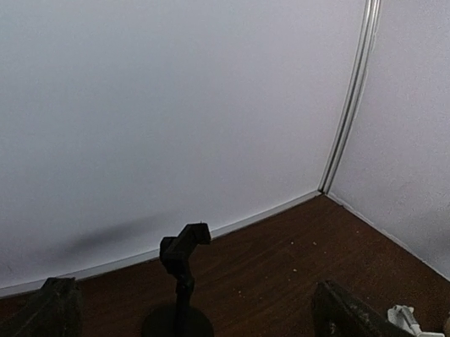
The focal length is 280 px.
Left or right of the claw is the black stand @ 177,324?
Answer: left
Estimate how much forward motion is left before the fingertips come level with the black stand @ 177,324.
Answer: 161 mm
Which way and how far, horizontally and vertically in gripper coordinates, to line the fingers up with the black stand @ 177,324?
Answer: 29 mm to the left / 288 mm down
